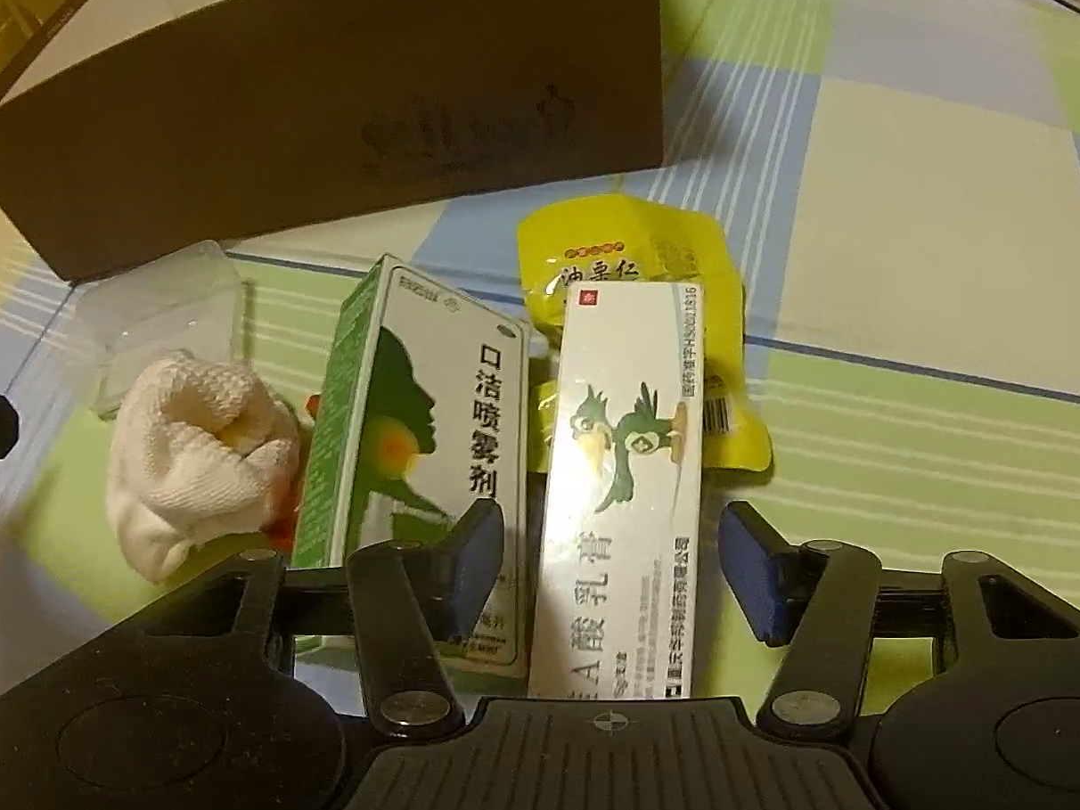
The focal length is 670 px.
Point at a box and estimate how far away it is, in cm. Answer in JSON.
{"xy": [613, 630], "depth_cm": 14.9}
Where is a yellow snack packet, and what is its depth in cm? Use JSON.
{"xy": [603, 236], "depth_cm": 23.2}
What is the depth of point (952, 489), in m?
0.192
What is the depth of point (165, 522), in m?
0.176
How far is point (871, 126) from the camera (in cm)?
29.0
